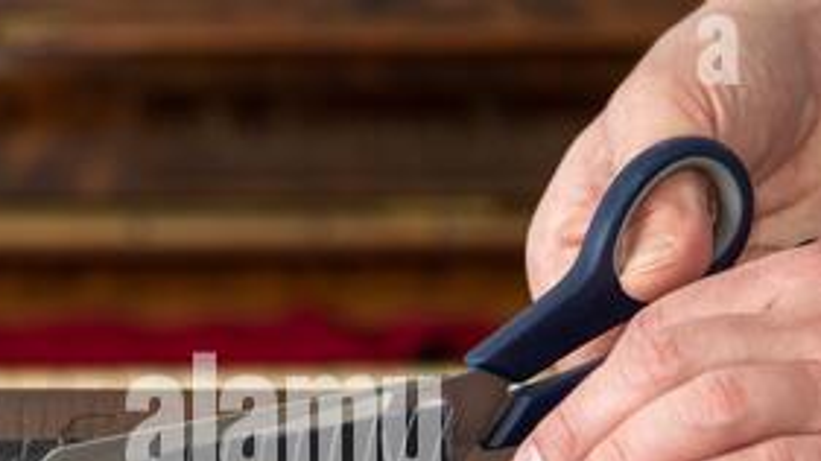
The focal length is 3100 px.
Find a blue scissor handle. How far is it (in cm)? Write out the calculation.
Position in the image: (597, 261)
Opposite edges: (495, 374), (731, 153)
Size in pixels = √((731 − 495)² + (374 − 153)²) = 323 px
Actual size ≈ 9.1 cm
Distance from the camera = focal length × actual size ÷ size in pixels = 3100 × 9.1 ÷ 323 = 87.3 cm
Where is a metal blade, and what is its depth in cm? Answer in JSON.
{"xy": [460, 430], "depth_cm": 86.2}
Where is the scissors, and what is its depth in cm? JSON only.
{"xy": [533, 331], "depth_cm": 85.9}
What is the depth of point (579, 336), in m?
0.871
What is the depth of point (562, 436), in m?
0.847
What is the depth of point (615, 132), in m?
0.926
